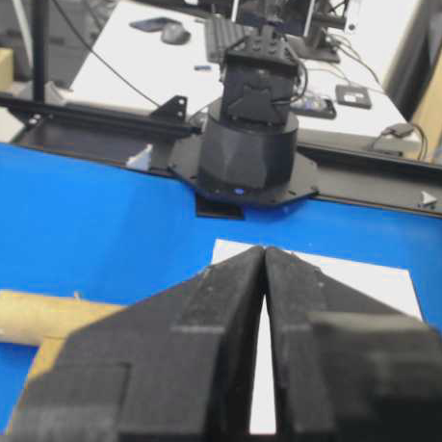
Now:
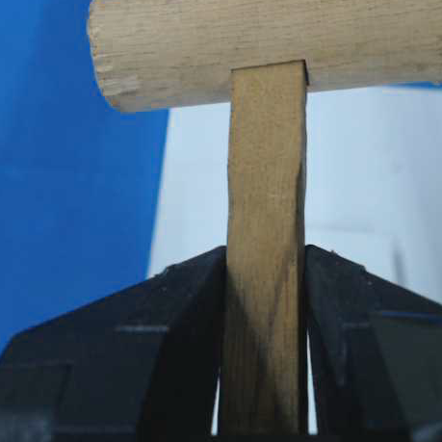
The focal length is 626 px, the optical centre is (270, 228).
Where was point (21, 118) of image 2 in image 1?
[124, 239]
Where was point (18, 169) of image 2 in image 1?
[121, 265]
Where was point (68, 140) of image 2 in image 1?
[154, 253]
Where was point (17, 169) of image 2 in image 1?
[120, 265]
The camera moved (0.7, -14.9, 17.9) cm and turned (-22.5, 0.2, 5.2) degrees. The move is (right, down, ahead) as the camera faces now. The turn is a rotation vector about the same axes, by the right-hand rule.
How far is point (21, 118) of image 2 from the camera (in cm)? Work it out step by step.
Match in image 1: (124, 239)
Lens distortion: small
Without the rotation = (124, 239) rotated by (22.5, -0.2, -5.2) degrees = (101, -3)
Disparity in y = -3 − 118 = -121 px
Pixels from centre = -3 − 228 = -231 px
Depth = (focal length × move down − pixels from centre × move ahead) ÷ disparity = (626 × (-14.9) − (-231) × 17.9) ÷ (-121) = (-9327.4 − (-4134.9)) ÷ (-121) = -5192.5 ÷ (-121) = 42.9 cm
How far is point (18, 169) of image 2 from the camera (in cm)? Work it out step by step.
Match in image 1: (121, 265)
Lens distortion: small
Without the rotation = (121, 265) rotated by (22.5, -0.2, -5.2) degrees = (103, 26)
Disparity in y = 26 − 169 = -143 px
Pixels from centre = 26 − 228 = -202 px
Depth = (focal length × move down − pixels from centre × move ahead) ÷ disparity = (626 × (-14.9) − (-202) × 17.9) ÷ (-143) = (-9327.4 − (-3615.8)) ÷ (-143) = -5711.6 ÷ (-143) = 39.9 cm
